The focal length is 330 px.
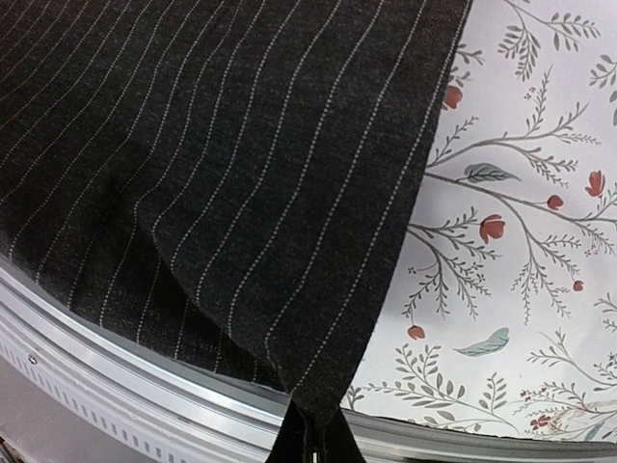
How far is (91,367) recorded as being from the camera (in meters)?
0.185

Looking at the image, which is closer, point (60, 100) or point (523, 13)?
point (523, 13)

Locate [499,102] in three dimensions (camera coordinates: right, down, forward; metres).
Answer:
(0.072, -0.048, 0.105)

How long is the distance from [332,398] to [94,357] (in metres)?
0.187

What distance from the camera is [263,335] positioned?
0.349 ft

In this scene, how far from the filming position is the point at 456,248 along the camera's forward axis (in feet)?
0.409

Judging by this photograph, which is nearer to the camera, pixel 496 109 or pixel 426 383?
pixel 496 109

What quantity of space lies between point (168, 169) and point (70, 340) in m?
0.164

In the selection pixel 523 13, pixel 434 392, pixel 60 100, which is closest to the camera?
pixel 523 13

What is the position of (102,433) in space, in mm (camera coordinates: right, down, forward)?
(-186, 183, 214)

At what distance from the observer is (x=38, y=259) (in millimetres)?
111

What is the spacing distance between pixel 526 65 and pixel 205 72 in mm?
125

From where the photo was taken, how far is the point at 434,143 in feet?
0.374

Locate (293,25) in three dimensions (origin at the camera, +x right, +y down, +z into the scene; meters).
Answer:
(-0.006, -0.074, 0.103)

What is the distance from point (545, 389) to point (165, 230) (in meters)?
0.212

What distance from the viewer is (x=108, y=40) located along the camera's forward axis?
11.2 cm

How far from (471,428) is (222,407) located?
0.150 m

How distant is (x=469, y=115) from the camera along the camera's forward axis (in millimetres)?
108

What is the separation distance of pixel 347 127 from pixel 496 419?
18.0cm

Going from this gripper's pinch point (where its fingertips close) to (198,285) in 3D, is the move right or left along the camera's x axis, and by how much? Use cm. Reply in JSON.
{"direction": "left", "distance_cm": 4.2}

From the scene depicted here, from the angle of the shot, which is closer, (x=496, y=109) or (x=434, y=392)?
(x=496, y=109)

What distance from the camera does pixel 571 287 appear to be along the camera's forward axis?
0.397 feet

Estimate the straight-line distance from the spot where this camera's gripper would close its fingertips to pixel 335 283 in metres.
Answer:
0.038

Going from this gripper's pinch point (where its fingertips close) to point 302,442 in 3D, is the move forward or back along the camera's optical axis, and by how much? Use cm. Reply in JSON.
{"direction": "back", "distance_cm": 3.0}

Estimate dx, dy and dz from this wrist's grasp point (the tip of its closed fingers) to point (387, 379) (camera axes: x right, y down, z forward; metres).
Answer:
(0.037, 0.022, 0.056)

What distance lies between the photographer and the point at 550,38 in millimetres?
92

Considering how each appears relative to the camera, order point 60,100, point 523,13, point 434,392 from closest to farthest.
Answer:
point 523,13
point 60,100
point 434,392
